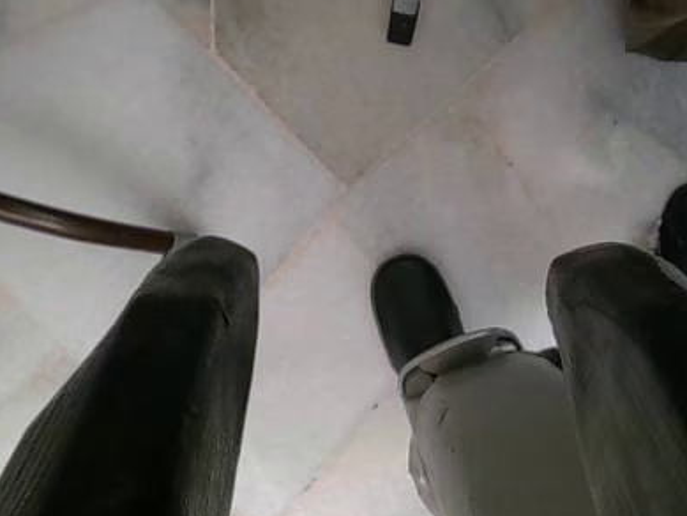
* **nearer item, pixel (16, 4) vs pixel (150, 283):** Pixel (150, 283)
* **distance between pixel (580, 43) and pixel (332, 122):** 23.3 cm
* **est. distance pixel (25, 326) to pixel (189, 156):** 21.9 cm
